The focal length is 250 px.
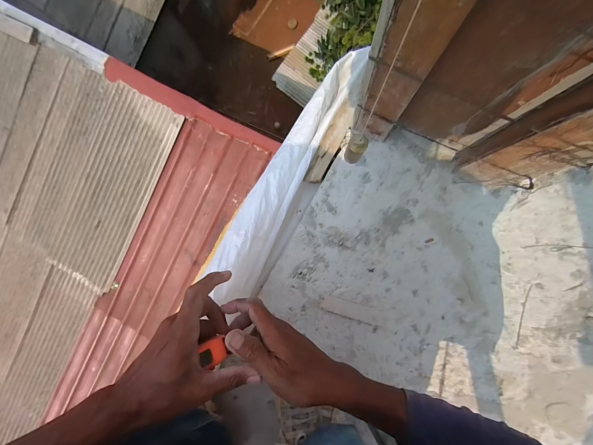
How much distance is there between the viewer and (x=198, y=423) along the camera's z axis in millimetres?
364

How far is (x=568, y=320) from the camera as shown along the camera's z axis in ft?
1.39

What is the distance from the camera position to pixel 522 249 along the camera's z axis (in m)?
0.44

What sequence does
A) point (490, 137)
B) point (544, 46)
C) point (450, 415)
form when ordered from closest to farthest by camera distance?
point (544, 46)
point (450, 415)
point (490, 137)

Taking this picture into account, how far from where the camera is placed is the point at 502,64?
25.6 centimetres

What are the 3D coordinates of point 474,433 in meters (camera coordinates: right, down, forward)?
(0.186, 0.220, 0.260)

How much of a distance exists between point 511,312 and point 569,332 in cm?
9.3

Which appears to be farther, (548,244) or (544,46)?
(548,244)

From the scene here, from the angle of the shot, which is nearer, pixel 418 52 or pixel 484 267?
pixel 418 52

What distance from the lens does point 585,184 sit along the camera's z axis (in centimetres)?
42.7

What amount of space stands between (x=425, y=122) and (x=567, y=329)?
43.1 centimetres

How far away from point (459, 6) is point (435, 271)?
1.246ft

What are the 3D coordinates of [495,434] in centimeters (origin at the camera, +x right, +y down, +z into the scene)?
(20.8, 22.1, 26.0)

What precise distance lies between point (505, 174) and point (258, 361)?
422mm

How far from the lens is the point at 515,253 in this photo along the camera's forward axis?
17.17 inches

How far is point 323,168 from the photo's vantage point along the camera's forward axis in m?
0.49

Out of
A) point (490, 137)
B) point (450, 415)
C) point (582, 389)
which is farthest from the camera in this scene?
point (582, 389)

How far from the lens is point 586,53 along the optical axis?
0.21m

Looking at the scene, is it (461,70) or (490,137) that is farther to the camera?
(490,137)

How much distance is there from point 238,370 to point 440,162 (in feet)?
1.52

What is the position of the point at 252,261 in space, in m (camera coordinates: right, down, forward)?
(-0.079, 0.070, 0.454)

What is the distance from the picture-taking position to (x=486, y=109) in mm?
321

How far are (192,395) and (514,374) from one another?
520 millimetres
